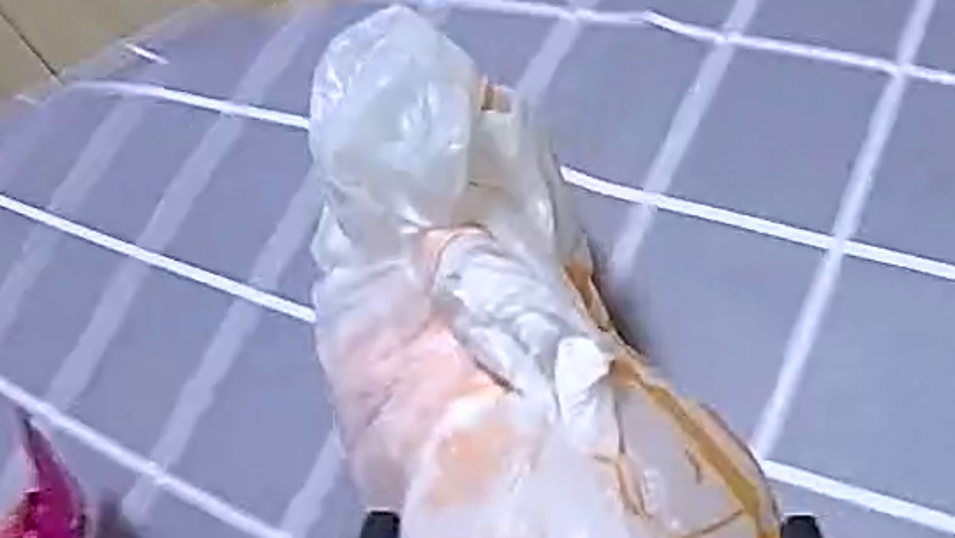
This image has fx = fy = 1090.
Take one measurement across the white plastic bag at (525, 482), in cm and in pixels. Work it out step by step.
Physical size ≈ 3.5 cm
Opposite edges: (401, 512), (730, 433)
Size in pixels = √((730 − 401)² + (512 − 433)²) = 338 px
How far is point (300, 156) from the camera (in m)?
0.214
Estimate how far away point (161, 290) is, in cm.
20.5
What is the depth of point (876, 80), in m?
0.185
